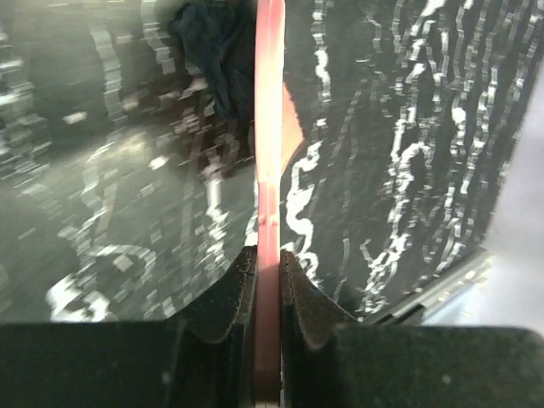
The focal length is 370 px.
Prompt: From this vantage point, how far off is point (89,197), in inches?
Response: 7.8 inches.

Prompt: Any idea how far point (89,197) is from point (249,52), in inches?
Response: 4.6 inches.

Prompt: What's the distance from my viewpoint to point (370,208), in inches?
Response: 14.3 inches.

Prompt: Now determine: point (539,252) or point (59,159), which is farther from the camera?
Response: Point (539,252).

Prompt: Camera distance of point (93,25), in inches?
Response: 6.7 inches.

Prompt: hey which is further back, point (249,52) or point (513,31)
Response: Point (513,31).

